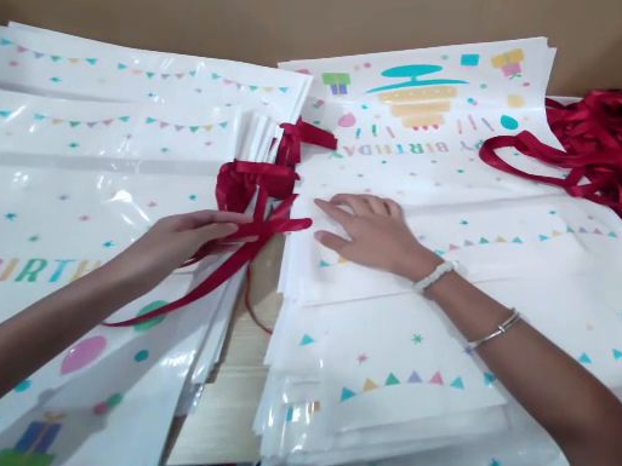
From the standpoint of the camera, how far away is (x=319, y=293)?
0.43m

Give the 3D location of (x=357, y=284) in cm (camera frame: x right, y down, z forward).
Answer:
(4.9, 7.0, 41.9)

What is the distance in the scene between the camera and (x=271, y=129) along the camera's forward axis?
0.51m

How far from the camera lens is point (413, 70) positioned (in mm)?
523

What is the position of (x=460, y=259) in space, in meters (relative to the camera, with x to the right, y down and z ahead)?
(0.164, 0.044, 0.418)

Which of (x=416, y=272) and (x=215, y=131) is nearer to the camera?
(x=416, y=272)

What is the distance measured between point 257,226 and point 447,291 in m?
0.24

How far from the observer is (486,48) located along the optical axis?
45.1 centimetres

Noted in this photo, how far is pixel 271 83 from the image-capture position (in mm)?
521

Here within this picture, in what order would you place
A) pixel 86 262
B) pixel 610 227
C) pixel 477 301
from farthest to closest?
pixel 86 262 → pixel 610 227 → pixel 477 301

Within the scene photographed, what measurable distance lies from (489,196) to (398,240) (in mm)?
170

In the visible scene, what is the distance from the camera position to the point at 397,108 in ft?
1.92

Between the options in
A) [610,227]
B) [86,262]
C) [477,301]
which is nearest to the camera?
[477,301]

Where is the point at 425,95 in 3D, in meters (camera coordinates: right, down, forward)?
(0.176, -0.295, 0.559)

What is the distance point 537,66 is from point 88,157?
2.058 feet

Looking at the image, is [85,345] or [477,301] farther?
[85,345]

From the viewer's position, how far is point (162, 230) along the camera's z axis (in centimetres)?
39.8

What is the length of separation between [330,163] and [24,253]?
350 mm

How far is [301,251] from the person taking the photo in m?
0.45

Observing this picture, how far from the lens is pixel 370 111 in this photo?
1.957 feet

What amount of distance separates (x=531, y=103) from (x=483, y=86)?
0.09 m

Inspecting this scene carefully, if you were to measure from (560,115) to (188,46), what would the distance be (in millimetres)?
591

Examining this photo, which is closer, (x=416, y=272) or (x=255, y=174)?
(x=416, y=272)
